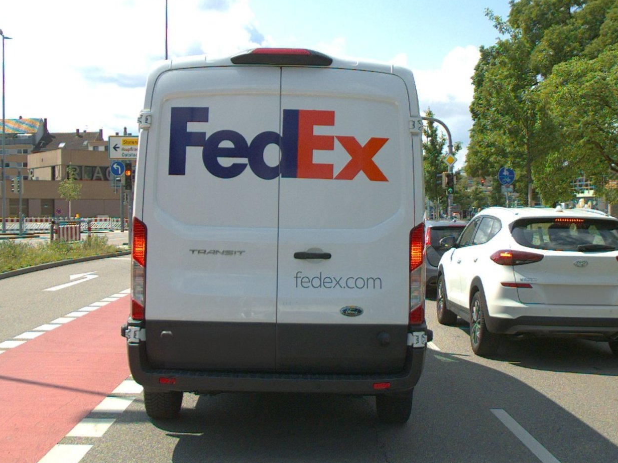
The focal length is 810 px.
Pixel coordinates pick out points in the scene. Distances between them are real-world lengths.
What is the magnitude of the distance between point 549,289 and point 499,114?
12.2 meters

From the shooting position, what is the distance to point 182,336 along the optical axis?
5.07 metres

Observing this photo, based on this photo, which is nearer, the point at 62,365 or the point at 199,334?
the point at 199,334

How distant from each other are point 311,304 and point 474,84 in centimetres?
6893

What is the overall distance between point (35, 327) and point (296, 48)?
6.97 m

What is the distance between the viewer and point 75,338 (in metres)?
9.92

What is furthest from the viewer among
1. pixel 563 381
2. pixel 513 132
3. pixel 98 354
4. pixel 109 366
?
pixel 513 132

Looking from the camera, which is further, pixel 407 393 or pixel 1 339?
pixel 1 339

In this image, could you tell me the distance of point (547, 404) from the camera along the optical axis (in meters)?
6.88

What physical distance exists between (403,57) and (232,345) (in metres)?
2.07

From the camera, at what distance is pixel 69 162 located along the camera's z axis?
79641 millimetres

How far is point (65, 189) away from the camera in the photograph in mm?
73033

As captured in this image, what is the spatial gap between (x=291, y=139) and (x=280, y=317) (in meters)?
1.09

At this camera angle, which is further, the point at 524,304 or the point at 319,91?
the point at 524,304

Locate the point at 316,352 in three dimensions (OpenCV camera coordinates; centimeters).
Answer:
(5, 73, 509)

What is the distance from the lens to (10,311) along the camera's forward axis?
12.5 metres

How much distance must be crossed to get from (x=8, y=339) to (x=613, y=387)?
685 cm

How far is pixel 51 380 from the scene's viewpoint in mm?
7401

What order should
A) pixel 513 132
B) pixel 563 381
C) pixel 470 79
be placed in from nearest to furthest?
1. pixel 563 381
2. pixel 513 132
3. pixel 470 79

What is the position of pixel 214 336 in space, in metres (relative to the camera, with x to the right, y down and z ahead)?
(-0.61, 0.64, 5.20)

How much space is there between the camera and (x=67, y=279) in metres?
18.4

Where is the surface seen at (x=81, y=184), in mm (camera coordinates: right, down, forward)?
(-20503, -4030, 72671)

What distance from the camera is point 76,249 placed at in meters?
26.5
